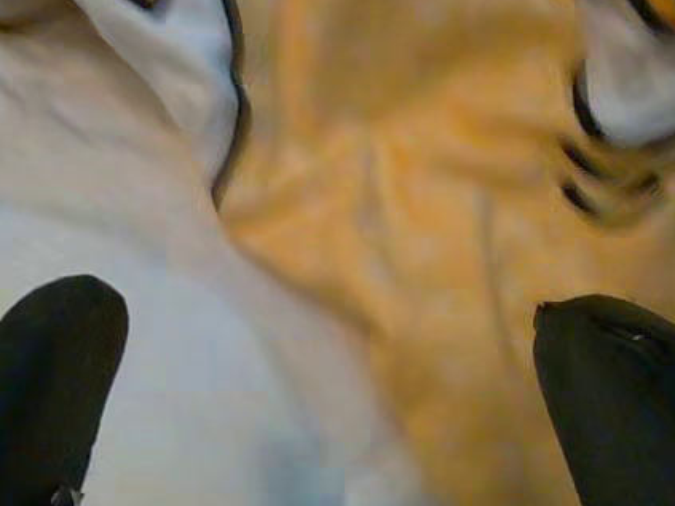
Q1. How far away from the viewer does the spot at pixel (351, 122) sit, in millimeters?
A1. roughly 263 millimeters

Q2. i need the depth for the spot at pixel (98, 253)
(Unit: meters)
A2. roughly 0.271 meters

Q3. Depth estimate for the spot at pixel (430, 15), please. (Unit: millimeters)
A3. roughly 254 millimeters

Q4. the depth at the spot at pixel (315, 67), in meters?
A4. roughly 0.249 meters

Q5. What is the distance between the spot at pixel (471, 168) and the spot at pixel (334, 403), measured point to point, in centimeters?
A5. roughly 10.7 centimeters

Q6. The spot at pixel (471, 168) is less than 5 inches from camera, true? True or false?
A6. false

